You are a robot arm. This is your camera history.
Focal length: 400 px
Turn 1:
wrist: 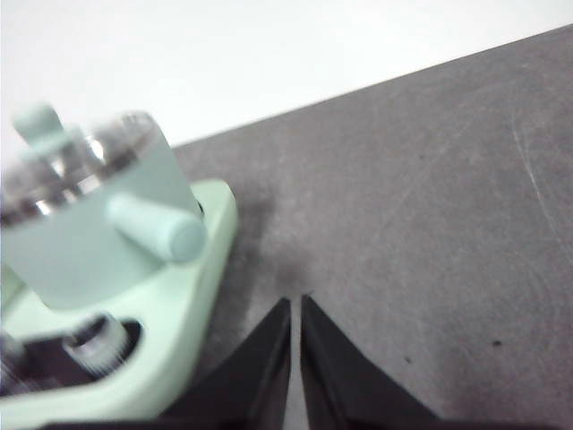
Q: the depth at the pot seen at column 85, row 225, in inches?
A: approx. 10.9 in
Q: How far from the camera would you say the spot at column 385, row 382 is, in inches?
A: approx. 3.0 in
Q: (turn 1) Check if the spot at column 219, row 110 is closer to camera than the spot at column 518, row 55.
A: no
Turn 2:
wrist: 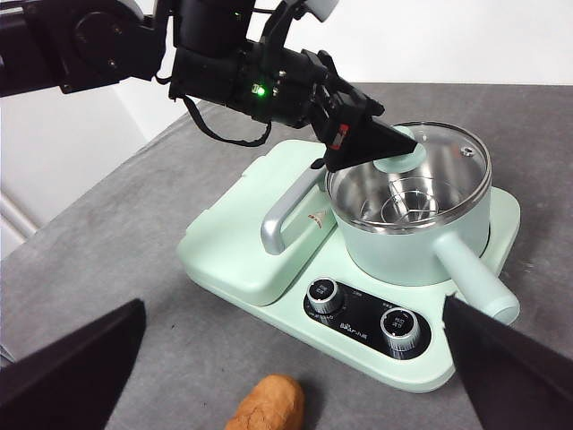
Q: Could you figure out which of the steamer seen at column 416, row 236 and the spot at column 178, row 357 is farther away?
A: the spot at column 178, row 357
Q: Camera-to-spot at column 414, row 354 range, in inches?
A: approx. 14.0 in
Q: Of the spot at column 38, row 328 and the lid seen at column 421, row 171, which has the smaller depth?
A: the lid seen at column 421, row 171
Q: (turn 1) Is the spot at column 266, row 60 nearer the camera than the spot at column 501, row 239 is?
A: no
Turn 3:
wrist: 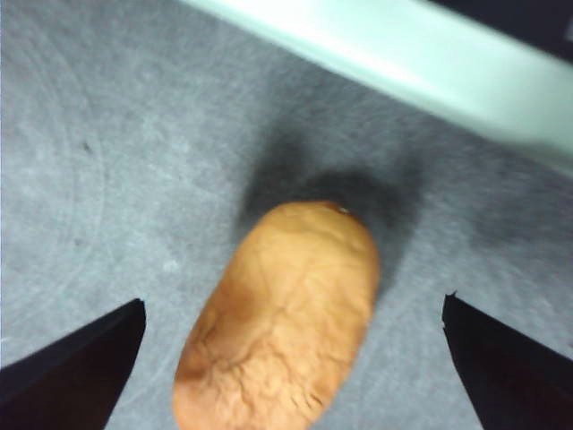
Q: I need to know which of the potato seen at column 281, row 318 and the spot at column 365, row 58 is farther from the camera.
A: the potato seen at column 281, row 318
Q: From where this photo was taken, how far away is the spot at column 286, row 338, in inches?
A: approx. 4.5 in
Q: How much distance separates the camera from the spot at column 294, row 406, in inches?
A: approx. 4.7 in
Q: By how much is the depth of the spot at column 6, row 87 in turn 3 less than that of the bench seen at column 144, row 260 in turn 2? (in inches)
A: 19.7 in
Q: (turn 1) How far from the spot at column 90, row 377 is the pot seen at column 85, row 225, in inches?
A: approx. 3.9 in
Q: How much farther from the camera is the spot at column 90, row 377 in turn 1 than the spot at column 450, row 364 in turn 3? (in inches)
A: 3.6 in
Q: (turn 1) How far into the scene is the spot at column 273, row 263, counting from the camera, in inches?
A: approx. 14.6 in
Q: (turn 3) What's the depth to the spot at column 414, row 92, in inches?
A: approx. 3.8 in
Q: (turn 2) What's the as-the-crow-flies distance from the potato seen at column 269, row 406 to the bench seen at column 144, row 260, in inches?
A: approx. 14.8 in
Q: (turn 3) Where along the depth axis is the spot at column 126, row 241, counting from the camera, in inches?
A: approx. 6.5 in
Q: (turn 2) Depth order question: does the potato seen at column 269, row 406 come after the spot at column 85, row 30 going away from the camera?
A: yes
